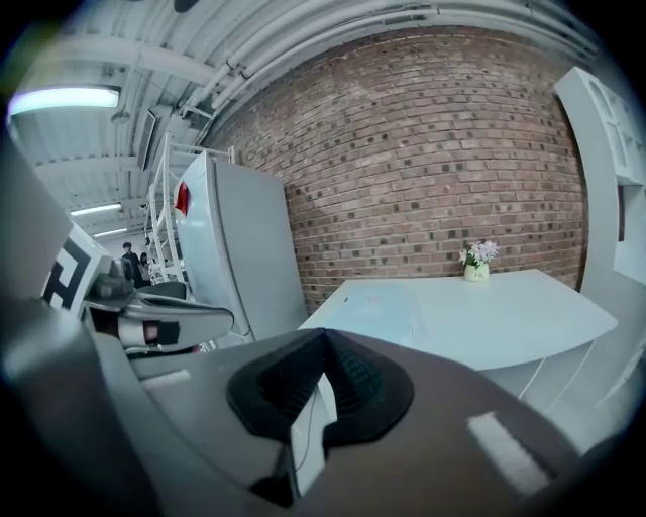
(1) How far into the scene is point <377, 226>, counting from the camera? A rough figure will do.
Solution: 835 mm.
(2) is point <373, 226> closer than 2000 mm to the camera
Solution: Yes.
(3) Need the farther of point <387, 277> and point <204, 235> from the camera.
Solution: Point <387, 277>.
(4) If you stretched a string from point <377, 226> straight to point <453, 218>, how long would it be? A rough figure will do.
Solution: 420 mm.
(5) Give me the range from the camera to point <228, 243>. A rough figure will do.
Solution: 601 mm.
